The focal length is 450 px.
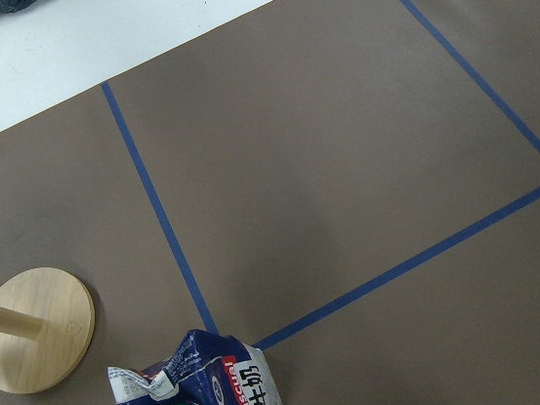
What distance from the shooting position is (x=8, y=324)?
0.421 m

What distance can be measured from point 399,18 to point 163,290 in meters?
0.444

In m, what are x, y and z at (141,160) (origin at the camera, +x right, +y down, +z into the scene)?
(-0.155, -0.050, 0.546)

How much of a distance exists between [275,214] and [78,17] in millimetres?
504

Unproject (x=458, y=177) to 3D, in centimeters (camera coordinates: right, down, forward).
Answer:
(20.3, -2.7, 48.9)

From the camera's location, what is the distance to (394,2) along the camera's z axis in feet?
1.954

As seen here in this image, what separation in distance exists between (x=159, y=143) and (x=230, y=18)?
0.256 meters

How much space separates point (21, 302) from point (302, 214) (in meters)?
0.312

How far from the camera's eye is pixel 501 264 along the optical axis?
0.447 meters

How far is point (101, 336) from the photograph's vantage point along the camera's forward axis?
46.8 centimetres

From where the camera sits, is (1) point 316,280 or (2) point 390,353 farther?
(1) point 316,280

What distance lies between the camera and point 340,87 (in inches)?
21.78

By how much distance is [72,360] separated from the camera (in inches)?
17.65

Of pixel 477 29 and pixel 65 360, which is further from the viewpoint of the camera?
pixel 477 29

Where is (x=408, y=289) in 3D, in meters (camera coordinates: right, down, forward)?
(0.137, 0.086, 0.449)

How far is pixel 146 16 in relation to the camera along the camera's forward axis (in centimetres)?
71.6

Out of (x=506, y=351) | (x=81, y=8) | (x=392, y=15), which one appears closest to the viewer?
(x=506, y=351)

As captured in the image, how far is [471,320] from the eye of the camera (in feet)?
1.412

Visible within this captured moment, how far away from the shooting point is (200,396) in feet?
0.832

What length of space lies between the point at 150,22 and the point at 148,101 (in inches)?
7.90

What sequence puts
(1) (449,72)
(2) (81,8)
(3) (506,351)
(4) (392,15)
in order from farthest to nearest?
(2) (81,8)
(4) (392,15)
(1) (449,72)
(3) (506,351)
